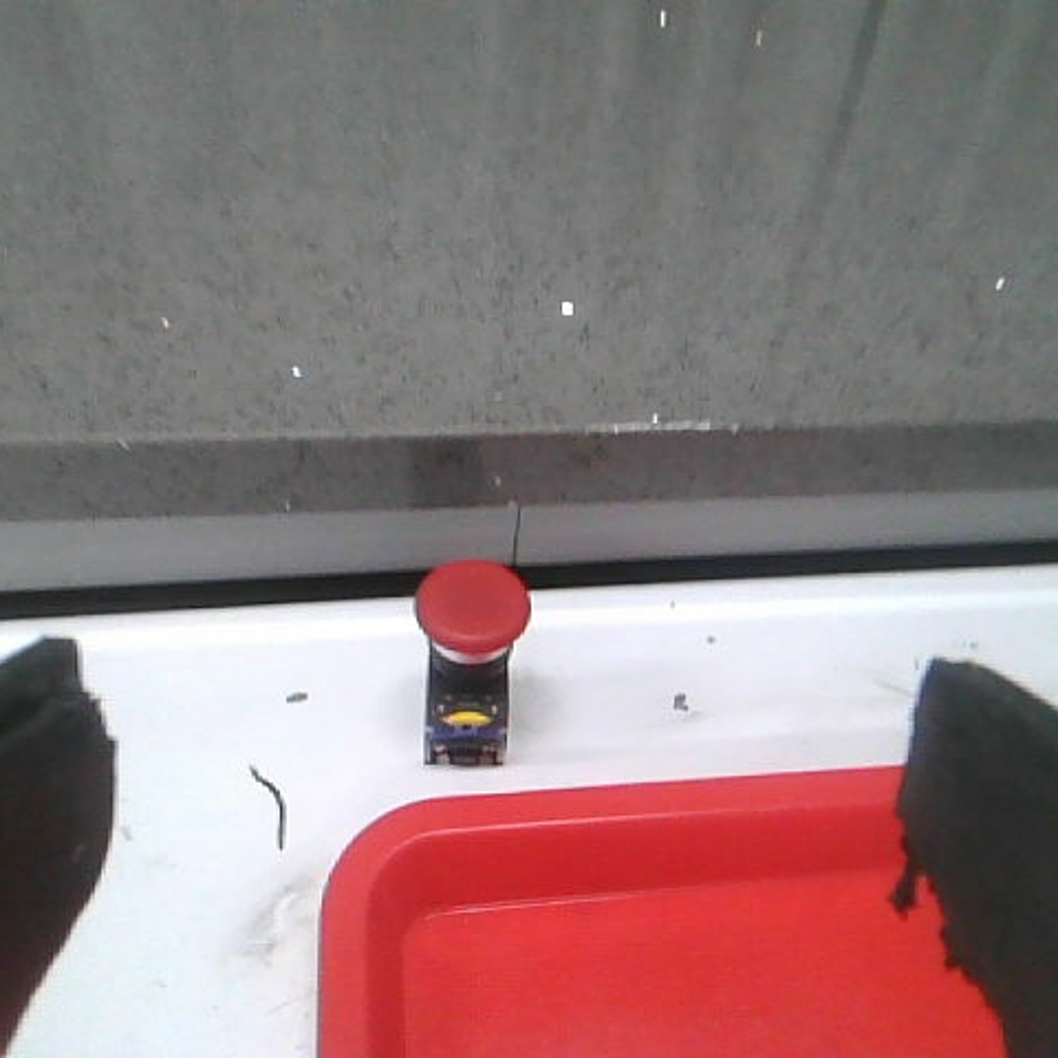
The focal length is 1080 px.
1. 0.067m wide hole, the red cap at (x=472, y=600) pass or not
yes
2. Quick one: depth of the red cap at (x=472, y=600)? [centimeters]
35.3cm
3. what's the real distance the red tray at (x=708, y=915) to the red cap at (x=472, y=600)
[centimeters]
12.9cm
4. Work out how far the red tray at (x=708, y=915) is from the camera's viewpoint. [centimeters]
35.7cm
